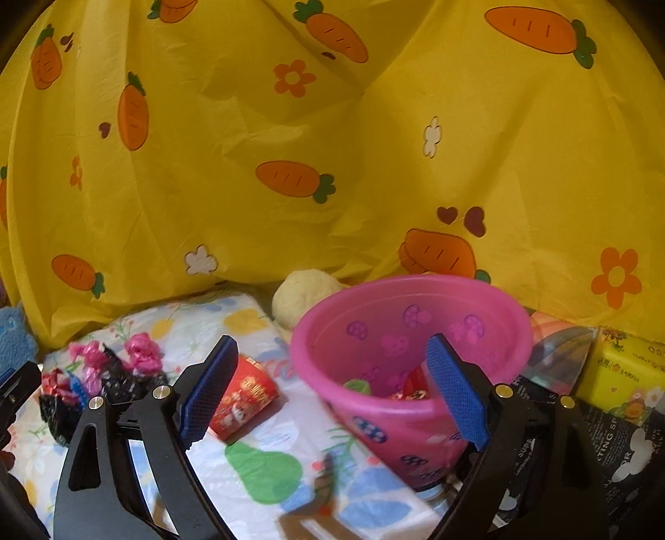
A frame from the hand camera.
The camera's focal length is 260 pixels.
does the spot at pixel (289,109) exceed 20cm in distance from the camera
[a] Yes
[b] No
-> a
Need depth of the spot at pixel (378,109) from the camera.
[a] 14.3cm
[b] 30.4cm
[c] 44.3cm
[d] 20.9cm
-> c
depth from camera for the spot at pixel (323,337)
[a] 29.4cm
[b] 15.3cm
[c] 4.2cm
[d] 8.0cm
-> a
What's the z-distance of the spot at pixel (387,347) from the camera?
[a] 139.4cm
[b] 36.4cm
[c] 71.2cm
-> b
